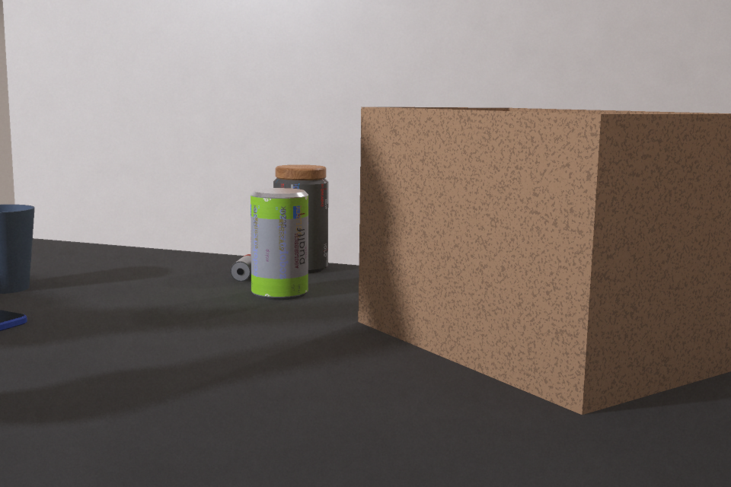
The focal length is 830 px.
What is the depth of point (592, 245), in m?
0.590
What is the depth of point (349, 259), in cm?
142.6
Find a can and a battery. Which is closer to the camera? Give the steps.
Can: pixel (279, 243), depth ≈ 92.7 cm
Battery: pixel (242, 268), depth ≈ 102.9 cm
Depths: 92.7 < 102.9
Closer: can
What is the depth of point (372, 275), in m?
0.826
